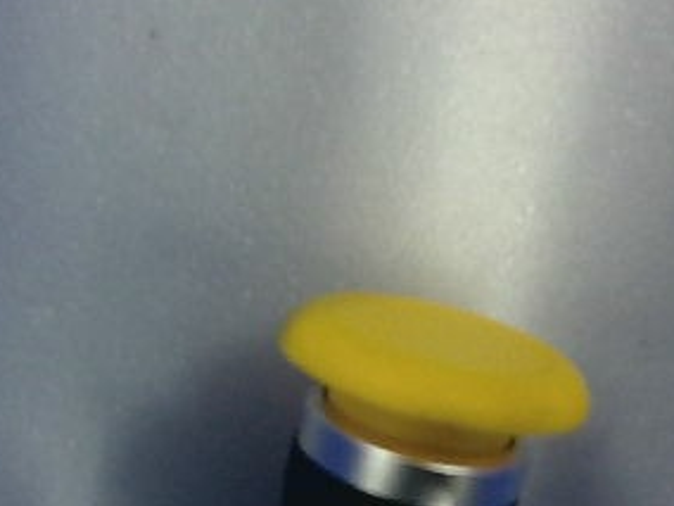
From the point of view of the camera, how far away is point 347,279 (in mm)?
159

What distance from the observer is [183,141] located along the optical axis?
154mm

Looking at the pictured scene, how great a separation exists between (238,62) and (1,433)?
0.212ft

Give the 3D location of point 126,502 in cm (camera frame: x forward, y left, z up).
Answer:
(16.2, 3.1, -3.7)

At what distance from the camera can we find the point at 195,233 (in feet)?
0.51

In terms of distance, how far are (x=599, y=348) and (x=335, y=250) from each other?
0.04 meters

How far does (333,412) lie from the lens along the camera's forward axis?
138mm

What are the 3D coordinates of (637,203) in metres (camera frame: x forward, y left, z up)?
(0.158, -0.042, 0.007)

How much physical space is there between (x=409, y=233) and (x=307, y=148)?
0.02 metres

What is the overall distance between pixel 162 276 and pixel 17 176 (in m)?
0.03

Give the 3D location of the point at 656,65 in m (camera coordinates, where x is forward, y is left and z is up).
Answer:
(0.155, -0.043, 0.026)

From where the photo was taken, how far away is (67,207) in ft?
0.51

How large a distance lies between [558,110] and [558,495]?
0.185 feet

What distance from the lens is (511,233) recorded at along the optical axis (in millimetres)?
158

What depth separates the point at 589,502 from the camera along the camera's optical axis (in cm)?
16.5

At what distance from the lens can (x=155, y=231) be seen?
156 millimetres

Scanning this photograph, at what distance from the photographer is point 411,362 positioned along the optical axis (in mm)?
135
